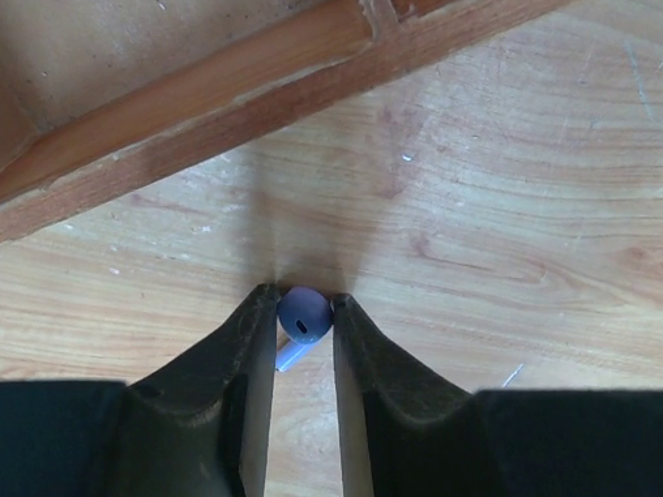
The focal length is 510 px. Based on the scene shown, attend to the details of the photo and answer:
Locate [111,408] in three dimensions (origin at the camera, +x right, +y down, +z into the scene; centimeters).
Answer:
(-1.5, 1.1, 3.3)

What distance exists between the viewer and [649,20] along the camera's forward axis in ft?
0.36

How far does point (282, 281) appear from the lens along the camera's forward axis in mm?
148

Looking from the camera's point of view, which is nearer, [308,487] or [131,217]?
[131,217]

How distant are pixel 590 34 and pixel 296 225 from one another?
3.19 inches

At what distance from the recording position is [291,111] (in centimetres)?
6.9

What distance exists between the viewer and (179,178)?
5.07 inches

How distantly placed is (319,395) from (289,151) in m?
0.09

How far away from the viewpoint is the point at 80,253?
142 mm

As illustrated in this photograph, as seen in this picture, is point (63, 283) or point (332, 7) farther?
point (63, 283)

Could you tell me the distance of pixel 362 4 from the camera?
0.204 ft

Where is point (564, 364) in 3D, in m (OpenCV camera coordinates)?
(0.075, 0.038, 0.169)

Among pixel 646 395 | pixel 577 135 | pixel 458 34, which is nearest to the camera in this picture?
pixel 646 395

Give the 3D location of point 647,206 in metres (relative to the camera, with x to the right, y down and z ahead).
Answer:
(0.082, -0.011, 0.136)

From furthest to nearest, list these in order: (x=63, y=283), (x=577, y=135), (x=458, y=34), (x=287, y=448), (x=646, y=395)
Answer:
(x=287, y=448) → (x=63, y=283) → (x=577, y=135) → (x=458, y=34) → (x=646, y=395)

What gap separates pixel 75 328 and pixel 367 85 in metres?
0.13

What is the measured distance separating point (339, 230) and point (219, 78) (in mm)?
62

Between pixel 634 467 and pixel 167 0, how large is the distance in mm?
109

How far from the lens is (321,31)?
0.08 meters

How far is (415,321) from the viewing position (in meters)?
0.16

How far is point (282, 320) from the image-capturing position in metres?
0.15

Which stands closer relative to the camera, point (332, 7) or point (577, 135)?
point (332, 7)
